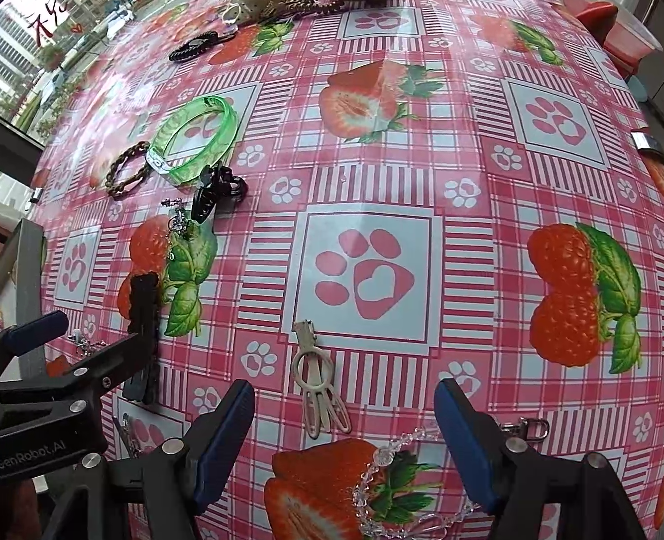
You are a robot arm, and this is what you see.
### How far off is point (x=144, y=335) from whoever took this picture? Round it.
It's 6 inches away.

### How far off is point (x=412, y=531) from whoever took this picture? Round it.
It's 4 inches away.

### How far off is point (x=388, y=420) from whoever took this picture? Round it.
It's 5 inches away.

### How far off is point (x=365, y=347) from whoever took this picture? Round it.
It's 5 inches away.

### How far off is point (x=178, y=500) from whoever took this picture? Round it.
It's 2 inches away.

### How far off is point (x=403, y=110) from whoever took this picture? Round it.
It's 7 inches away.

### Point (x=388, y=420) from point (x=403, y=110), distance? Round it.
7 inches or so.

